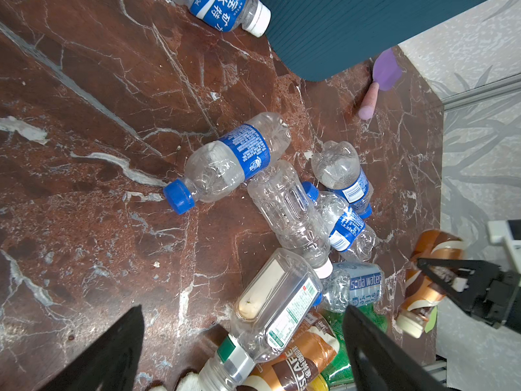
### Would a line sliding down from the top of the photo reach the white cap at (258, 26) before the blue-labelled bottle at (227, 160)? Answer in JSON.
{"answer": "yes"}

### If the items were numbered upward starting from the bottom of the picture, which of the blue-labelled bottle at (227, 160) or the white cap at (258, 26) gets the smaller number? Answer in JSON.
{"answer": "the blue-labelled bottle"}

